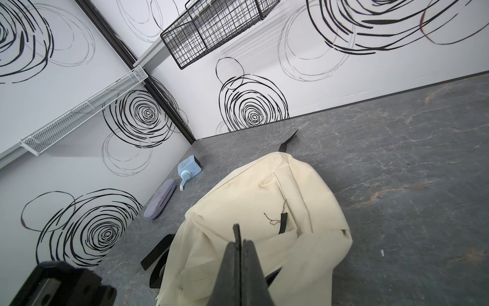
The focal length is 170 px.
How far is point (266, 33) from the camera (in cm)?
51.7
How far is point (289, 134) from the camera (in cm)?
55.2
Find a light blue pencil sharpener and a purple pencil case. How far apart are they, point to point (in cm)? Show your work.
Light blue pencil sharpener: pixel (189, 167), depth ≈ 64.9 cm
Purple pencil case: pixel (160, 199), depth ≈ 61.1 cm
Difference across the image ≈ 13.8 cm
Depth difference = 64.9 − 61.1 = 3.8 cm
Straight-line distance = √(difference across the image² + depth difference²) = √(13.8² + 3.8²) = 14.3 cm
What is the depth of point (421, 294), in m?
0.201
